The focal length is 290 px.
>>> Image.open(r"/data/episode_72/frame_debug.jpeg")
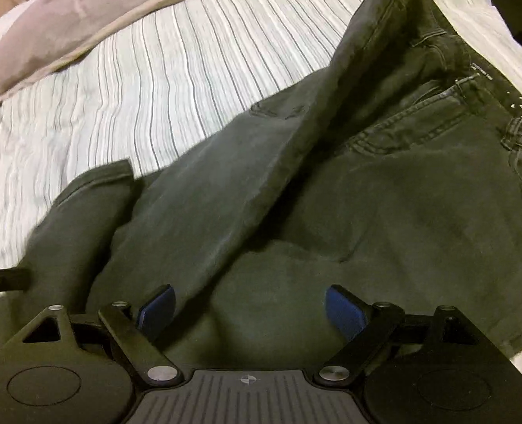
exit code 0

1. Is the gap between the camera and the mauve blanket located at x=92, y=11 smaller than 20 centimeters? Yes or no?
no
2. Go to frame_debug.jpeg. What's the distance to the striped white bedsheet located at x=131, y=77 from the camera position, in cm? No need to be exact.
35 centimeters
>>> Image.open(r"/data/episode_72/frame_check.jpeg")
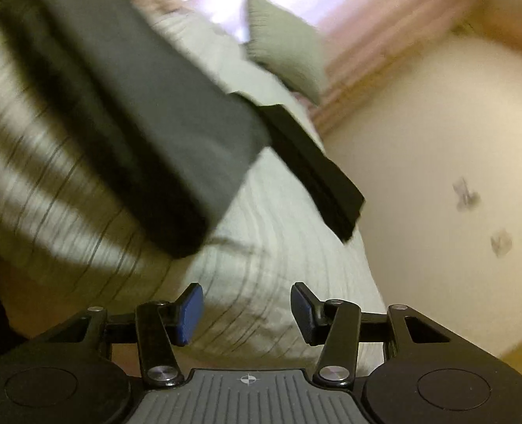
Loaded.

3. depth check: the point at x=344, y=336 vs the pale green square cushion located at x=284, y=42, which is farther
the pale green square cushion located at x=284, y=42
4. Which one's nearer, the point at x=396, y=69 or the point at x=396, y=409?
the point at x=396, y=409
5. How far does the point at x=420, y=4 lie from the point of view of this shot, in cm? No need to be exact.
148 centimeters
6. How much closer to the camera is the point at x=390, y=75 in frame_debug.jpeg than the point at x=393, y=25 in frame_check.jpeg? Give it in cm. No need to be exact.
141 centimeters
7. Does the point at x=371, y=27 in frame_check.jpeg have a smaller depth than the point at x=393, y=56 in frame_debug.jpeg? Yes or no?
no
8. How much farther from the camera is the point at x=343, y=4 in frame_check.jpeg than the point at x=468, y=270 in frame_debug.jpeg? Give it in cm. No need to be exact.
141 centimeters
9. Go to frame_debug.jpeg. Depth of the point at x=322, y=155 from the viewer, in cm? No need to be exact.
22 centimeters
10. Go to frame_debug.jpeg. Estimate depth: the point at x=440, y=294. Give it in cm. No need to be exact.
16 centimeters
